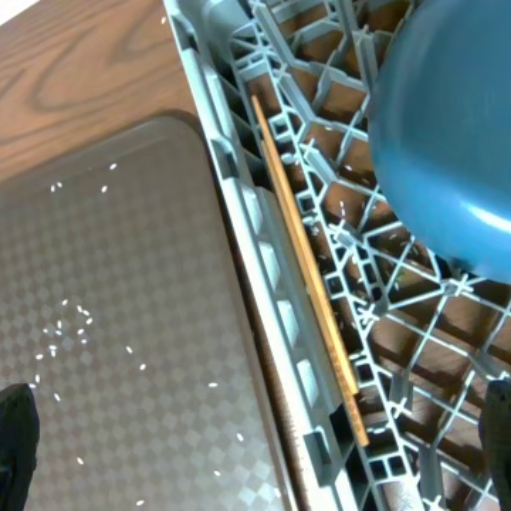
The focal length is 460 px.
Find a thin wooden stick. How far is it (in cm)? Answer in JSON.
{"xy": [331, 334], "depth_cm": 33.0}
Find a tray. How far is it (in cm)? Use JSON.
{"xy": [104, 318], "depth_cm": 42.0}
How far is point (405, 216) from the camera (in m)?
0.276
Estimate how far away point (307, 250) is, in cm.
34.1
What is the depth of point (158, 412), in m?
0.396
